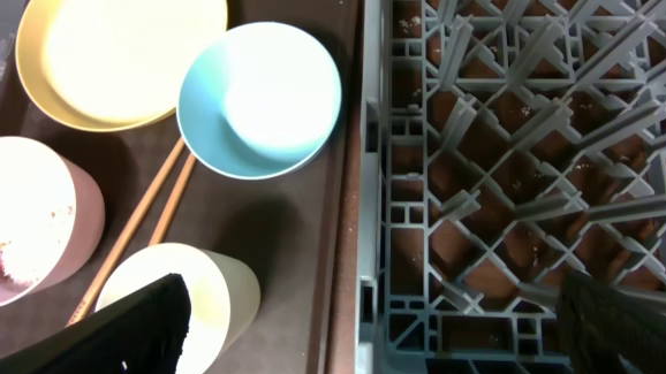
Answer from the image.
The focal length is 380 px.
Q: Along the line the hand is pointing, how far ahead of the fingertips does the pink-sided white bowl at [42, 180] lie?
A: 6.8 inches
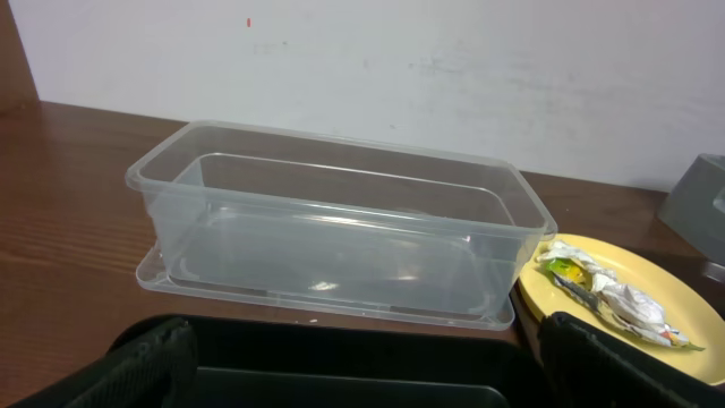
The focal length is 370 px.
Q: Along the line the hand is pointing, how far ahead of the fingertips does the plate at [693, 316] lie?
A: 7.5 inches
